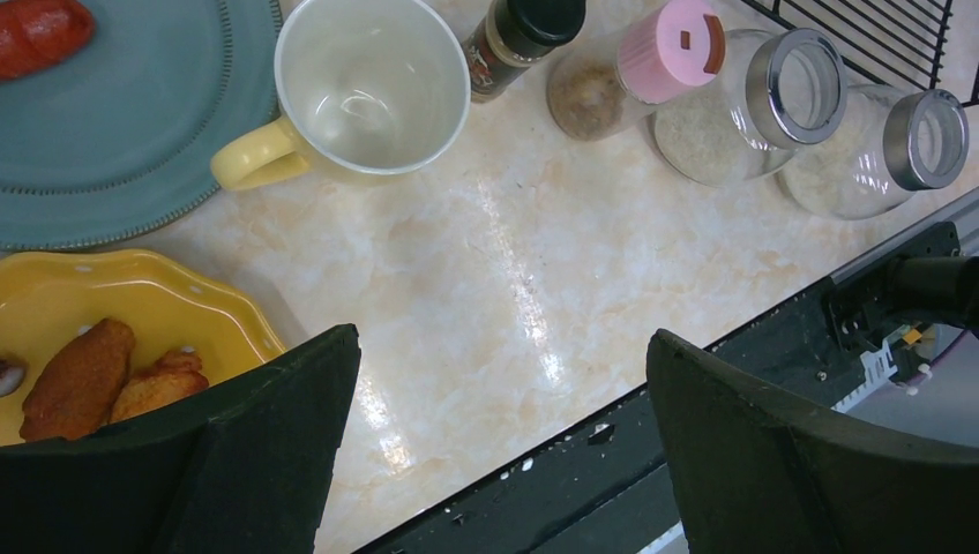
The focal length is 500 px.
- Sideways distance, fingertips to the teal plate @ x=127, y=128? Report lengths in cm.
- Roughly 19.2 centimeters to the left.
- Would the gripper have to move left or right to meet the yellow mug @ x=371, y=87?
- I'd say left.
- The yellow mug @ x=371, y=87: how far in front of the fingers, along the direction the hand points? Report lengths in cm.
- 19.1 centimeters or so.
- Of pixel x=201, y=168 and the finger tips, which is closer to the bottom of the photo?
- The finger tips are nearer the bottom of the photo than pixel x=201, y=168.
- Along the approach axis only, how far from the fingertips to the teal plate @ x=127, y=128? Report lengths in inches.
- About 5.6 inches along the axis.
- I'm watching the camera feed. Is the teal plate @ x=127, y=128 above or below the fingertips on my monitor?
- The teal plate @ x=127, y=128 appears above the fingertips in the picture.
